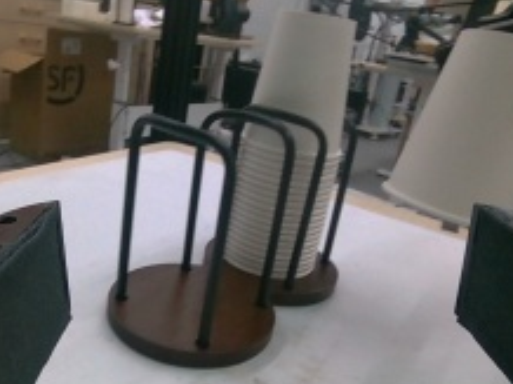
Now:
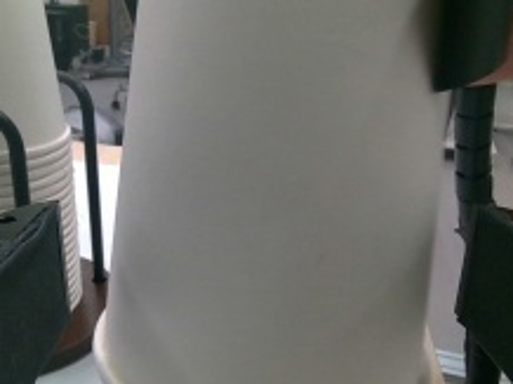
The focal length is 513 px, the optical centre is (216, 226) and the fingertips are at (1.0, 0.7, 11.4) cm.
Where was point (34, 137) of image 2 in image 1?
[328, 149]
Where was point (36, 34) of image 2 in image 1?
[344, 80]
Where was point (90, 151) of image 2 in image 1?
[345, 174]
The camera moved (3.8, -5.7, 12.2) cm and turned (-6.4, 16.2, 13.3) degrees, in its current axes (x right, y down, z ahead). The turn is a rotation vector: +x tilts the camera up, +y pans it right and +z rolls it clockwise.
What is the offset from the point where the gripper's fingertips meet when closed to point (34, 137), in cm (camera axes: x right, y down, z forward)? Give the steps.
In image 1: (328, 149)
Lens distortion: small
With the camera's turn undone = (328, 149) rotated by (6.4, -16.2, -13.3) degrees = (156, 84)
Shift in x = 156 - 34 = 122 px
Pixels from centre = 156 - 216 = -60 px
Depth = (focal length × move right - pixels from centre × move ahead) / shift = (513 × 3.8 - (-60) × 12.2) / 122 = (1949.4 - (-732)) / 122 = 2681.4 / 122 = 22.0 cm
Right of the camera = (x - centre x) × depth / focal length = (34 - 216) × 22.0 / 513 = -7.8 cm
Down from the camera = (y - centre y) × depth / focal length = (137 - 226) × 22.0 / 513 = -3.8 cm
From the fingertips = (right, down, depth) - fingertips = (-7.8, -3.8, 22.0) - (1.0, 0.7, 11.4) = (-8.8, -4.5, 10.6) cm
Would the fingertips close on that exact spot? no
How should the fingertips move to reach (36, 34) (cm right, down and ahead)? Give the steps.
In image 1: (344, 80)
Lens distortion: small
With the camera's turn undone = (344, 80) rotated by (6.4, -16.2, -13.3) degrees = (155, 10)
Shift in x = 155 - 36 = 119 px
Pixels from centre = 155 - 216 = -61 px
Depth = (focal length × move right - pixels from centre × move ahead) / shift = (513 × 3.8 - (-61) × 12.2) / 119 = (1949.4 - (-744.2)) / 119 = 2693.6 / 119 = 22.6 cm
Right of the camera = (x - centre x) × depth / focal length = (36 - 216) × 22.6 / 513 = -7.9 cm
Down from the camera = (y - centre y) × depth / focal length = (34 - 226) × 22.6 / 513 = -8.5 cm
From the fingertips = (right, down, depth) - fingertips = (-7.9, -8.5, 22.6) - (1.0, 0.7, 11.4) = (-8.9, -9.2, 11.2) cm
Would the fingertips close on that exact spot? no
